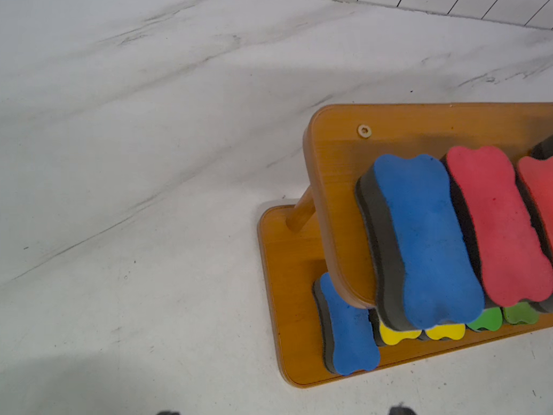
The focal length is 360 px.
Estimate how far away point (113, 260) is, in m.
0.270
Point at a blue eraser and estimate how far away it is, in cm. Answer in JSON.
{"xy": [429, 288], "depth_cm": 14.1}
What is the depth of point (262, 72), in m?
0.359
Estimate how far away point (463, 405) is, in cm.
30.2
